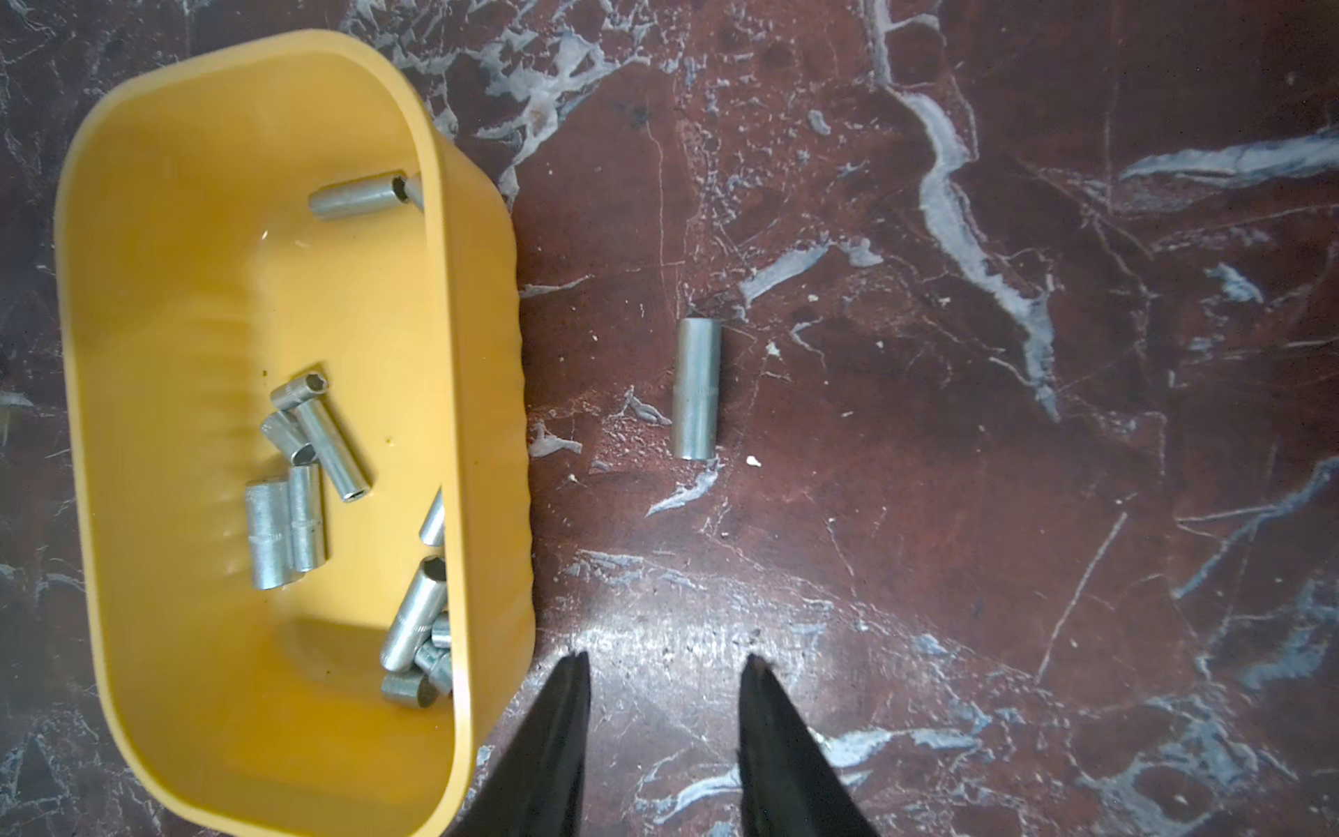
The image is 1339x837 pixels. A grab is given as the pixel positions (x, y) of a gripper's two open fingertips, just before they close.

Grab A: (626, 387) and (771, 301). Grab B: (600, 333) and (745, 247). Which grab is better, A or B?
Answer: A

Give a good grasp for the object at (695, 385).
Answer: [[651, 386], [750, 393]]

